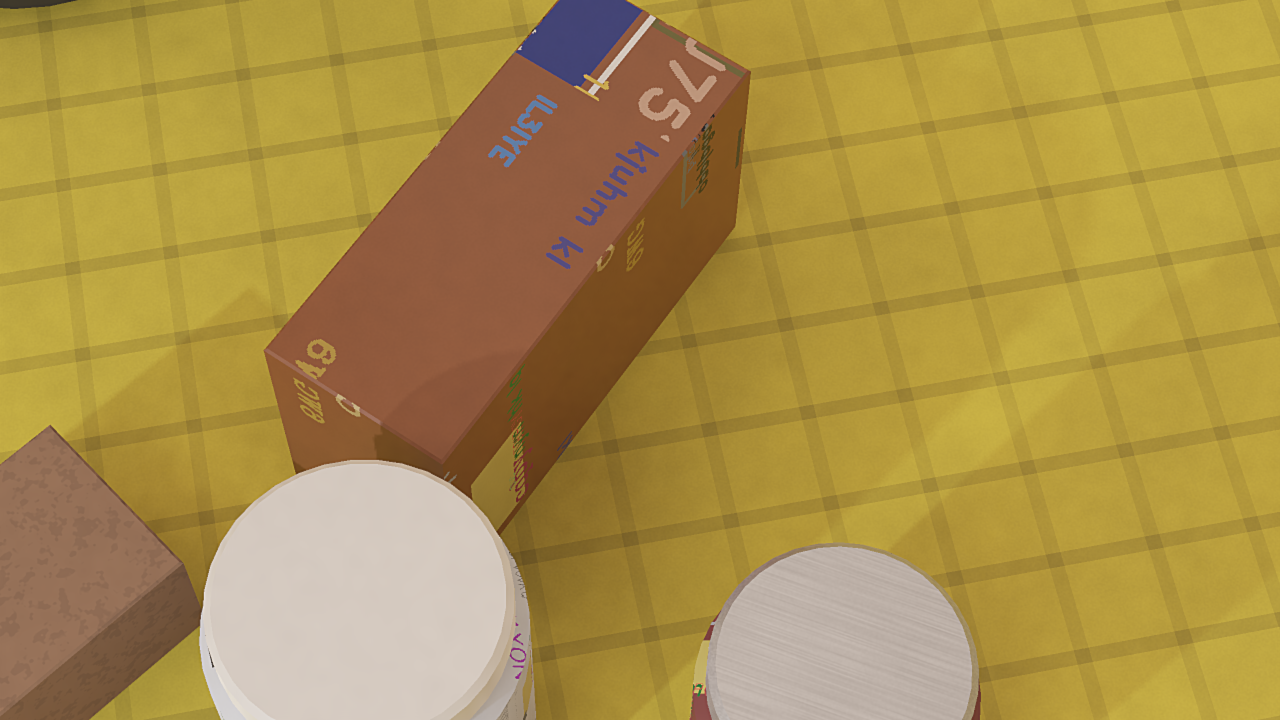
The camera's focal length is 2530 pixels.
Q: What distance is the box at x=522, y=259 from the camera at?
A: 0.701m
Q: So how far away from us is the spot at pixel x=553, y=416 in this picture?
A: 0.744m
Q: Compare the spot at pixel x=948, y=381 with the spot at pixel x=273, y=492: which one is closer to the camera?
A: The spot at pixel x=273, y=492
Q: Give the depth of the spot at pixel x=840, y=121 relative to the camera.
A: 0.831m
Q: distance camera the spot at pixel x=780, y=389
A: 0.787m
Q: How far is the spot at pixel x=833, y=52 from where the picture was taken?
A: 0.843m
